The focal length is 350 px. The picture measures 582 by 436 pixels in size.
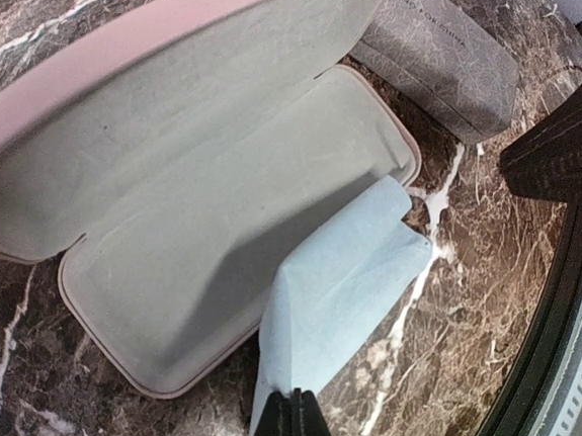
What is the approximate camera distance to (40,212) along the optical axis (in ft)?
0.293

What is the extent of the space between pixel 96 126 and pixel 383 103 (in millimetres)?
128

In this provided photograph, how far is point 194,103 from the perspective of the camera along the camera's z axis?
116 millimetres

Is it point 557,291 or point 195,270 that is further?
point 557,291

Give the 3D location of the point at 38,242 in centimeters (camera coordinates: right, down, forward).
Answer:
(-8.4, 0.8, 9.5)

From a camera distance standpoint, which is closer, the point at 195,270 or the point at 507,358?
the point at 195,270

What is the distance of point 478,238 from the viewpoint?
0.182 m

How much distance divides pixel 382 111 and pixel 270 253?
0.285 feet

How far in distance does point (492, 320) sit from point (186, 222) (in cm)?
17.7

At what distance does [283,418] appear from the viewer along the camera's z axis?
0.076 m

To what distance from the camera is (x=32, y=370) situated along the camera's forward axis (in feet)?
0.356

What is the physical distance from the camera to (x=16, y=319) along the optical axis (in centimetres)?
11.0

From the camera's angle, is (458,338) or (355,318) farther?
(458,338)

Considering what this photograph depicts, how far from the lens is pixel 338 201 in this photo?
0.157 m

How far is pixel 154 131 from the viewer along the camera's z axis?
112mm

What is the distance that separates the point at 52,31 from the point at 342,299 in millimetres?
193

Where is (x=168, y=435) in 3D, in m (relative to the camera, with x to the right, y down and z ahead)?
(-0.051, 0.092, 0.120)

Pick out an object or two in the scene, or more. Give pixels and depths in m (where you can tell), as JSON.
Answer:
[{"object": "pink case", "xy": [202, 270], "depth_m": 0.135}, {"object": "light-blue cloth", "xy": [343, 281]}]
